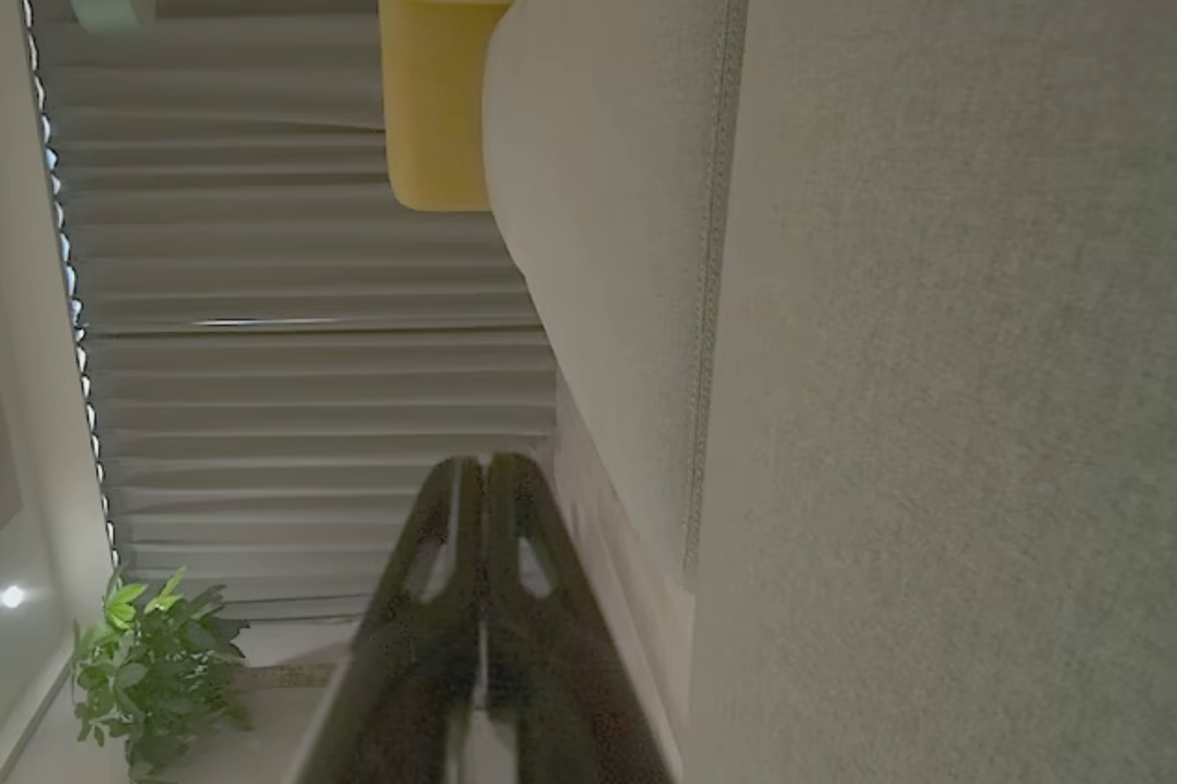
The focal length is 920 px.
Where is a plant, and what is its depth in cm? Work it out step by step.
Location: (156, 655)
Edge pixels: (71, 688), (232, 682)
Size in the image = sqrt((232 - 71)^2 + (688 - 682)^2) = 161 px
Actual size ≈ 59.5 cm
Depth = focal length * actual size / size in the image = 920 * 59.5 / 161 = 340.0 cm
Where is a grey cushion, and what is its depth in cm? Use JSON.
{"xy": [634, 275], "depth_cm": 66.6}
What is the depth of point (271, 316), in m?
3.837
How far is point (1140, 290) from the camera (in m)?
0.156
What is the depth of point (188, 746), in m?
3.516
